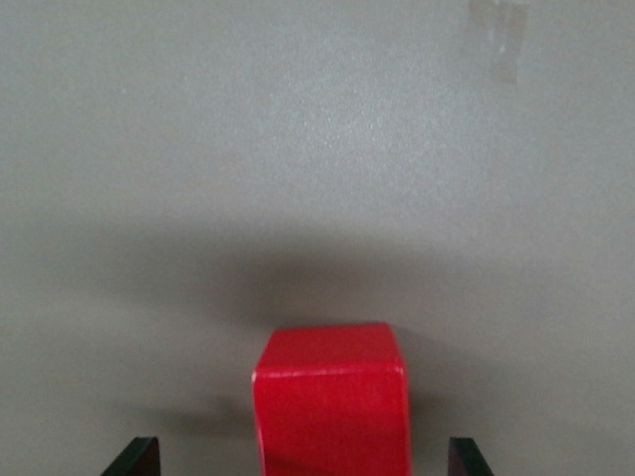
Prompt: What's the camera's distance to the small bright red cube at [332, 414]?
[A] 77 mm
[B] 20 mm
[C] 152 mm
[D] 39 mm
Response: C

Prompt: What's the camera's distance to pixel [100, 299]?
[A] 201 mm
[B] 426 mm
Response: A

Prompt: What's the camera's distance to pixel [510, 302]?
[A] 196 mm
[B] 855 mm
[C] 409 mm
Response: A

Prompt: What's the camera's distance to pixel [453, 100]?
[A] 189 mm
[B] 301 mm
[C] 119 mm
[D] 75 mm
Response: A

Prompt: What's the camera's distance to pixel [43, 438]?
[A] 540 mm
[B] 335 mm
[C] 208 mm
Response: C

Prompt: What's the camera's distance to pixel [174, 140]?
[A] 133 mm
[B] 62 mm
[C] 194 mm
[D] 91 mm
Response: C

